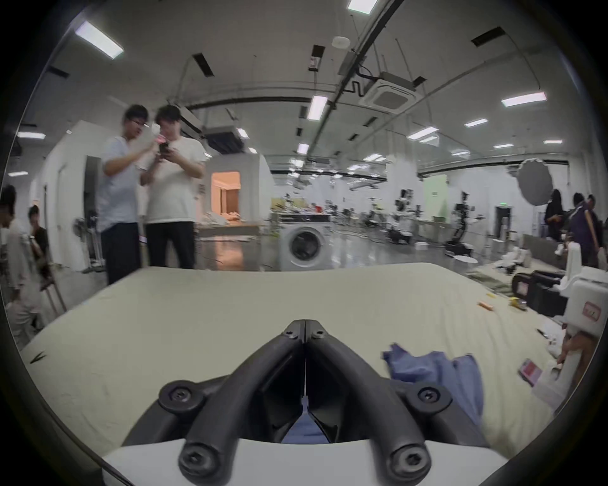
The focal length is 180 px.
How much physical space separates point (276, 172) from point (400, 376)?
26.433ft

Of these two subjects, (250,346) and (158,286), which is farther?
(158,286)

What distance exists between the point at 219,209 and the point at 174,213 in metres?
6.002

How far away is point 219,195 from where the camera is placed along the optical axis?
626.6cm

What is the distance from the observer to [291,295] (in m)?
0.684

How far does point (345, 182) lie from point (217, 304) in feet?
25.867

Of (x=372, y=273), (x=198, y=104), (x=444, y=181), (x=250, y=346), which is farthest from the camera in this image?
(x=444, y=181)

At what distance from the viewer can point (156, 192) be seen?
35.88 inches

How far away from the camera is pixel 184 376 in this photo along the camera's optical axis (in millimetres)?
260

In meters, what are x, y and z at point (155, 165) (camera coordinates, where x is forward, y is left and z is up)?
(0.830, 0.975, 0.514)

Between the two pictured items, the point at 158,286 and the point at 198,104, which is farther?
the point at 198,104

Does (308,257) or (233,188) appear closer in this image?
(308,257)

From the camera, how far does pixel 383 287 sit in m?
0.740

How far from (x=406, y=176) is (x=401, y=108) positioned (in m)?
3.906

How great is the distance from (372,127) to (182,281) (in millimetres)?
9097

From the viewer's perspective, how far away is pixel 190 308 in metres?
0.523

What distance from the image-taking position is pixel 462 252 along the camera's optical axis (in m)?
2.898

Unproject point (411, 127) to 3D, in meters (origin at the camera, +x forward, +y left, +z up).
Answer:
(5.625, -4.502, 4.894)

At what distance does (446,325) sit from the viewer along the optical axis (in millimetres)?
417

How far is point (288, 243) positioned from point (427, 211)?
16.241 ft

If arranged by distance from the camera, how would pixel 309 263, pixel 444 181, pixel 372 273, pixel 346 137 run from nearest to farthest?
1. pixel 372 273
2. pixel 309 263
3. pixel 444 181
4. pixel 346 137

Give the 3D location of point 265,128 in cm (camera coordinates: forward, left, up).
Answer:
(679.8, 172.6, 508.8)

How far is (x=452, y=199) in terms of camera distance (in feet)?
12.228
